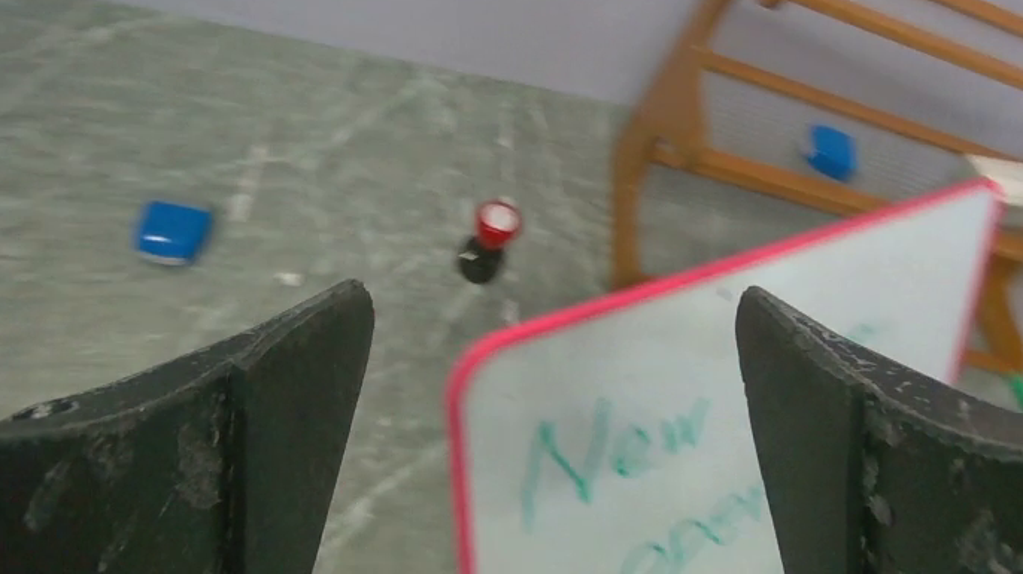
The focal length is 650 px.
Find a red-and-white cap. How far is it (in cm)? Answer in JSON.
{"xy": [500, 219], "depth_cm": 51.2}
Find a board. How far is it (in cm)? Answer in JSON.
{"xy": [606, 470], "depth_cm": 30.4}
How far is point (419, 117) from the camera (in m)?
0.64
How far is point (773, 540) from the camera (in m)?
0.42
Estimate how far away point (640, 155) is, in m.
0.61
